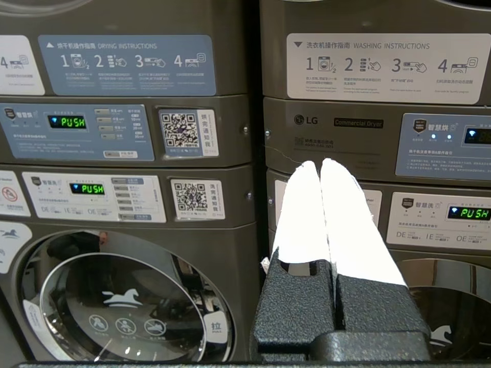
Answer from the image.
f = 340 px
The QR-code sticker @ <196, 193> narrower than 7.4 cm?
no
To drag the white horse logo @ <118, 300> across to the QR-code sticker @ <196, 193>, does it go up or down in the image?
up
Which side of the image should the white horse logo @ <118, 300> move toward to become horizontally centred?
right
